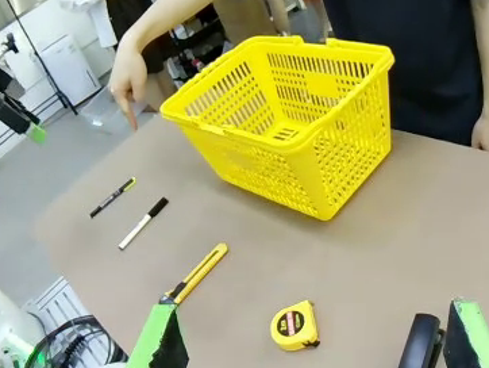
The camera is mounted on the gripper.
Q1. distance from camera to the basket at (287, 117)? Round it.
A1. around 100 cm

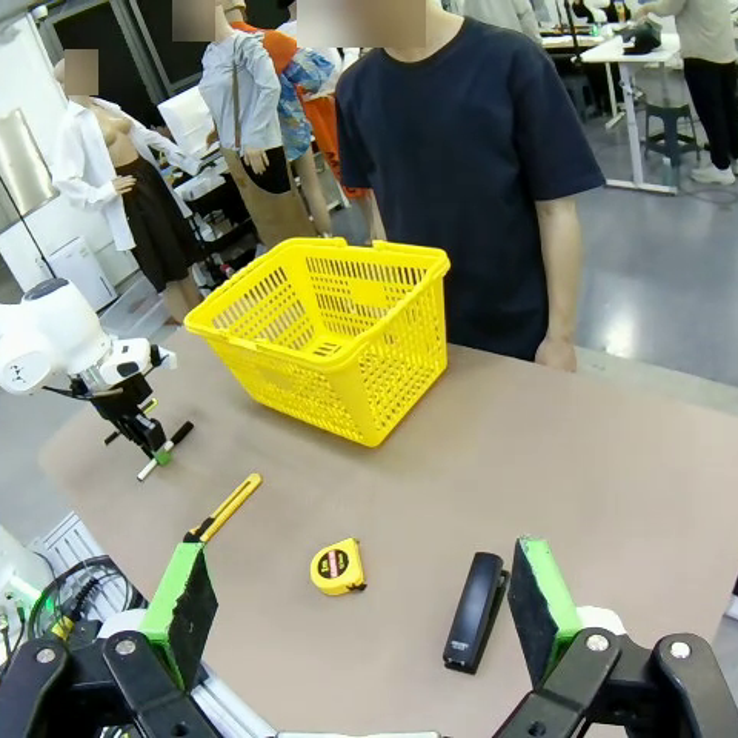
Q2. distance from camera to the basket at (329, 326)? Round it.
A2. around 99 cm

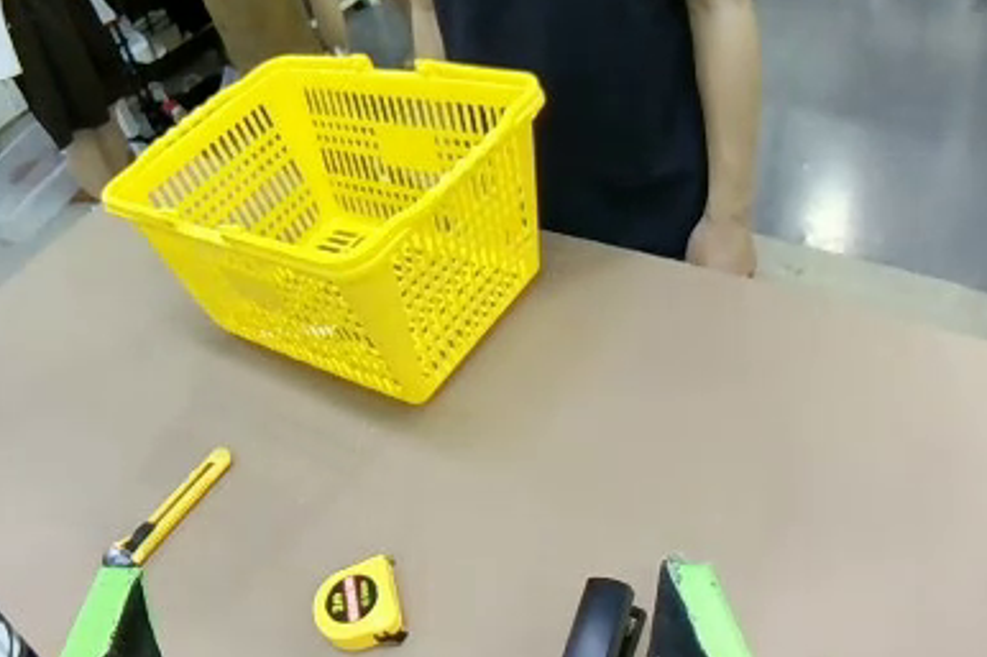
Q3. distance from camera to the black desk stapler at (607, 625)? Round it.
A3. around 51 cm

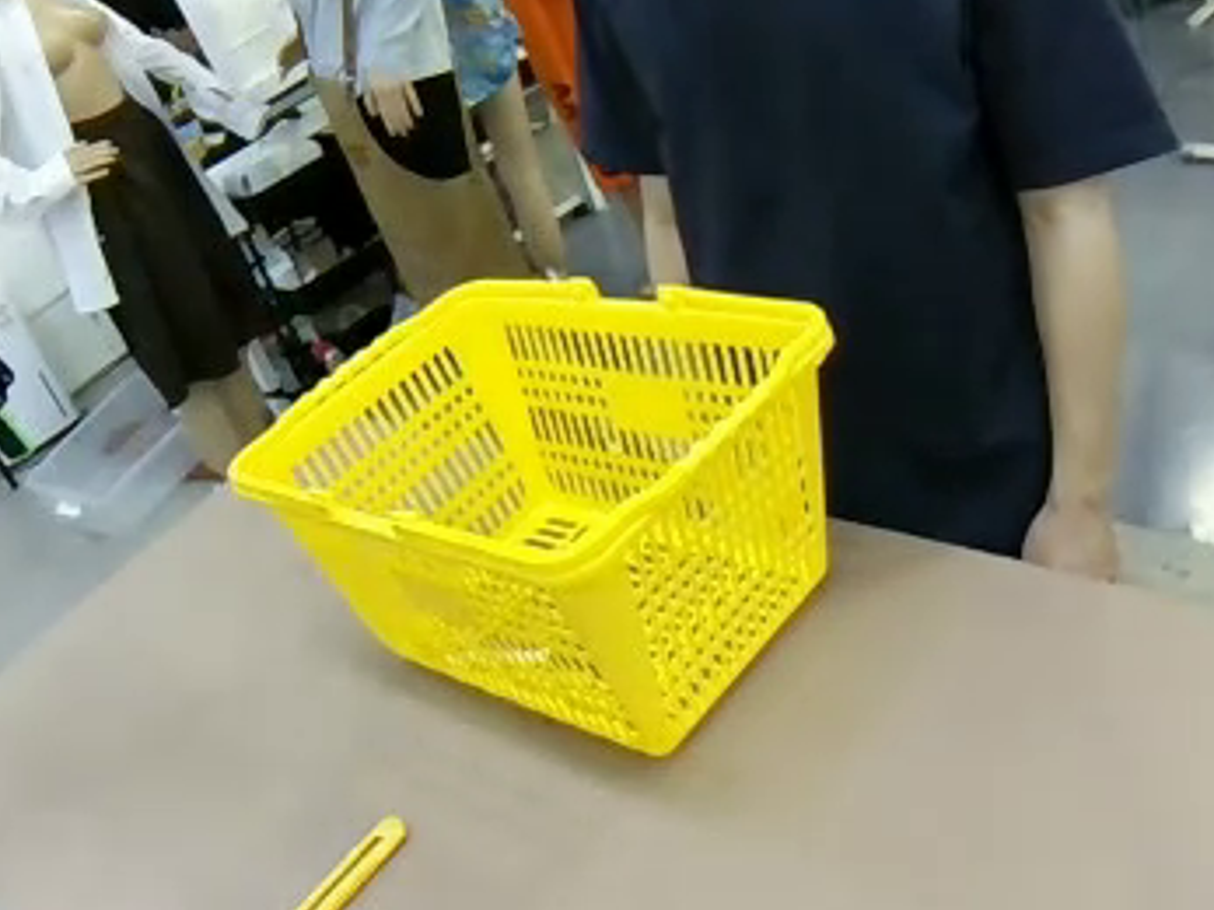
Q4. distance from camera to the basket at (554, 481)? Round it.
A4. around 99 cm

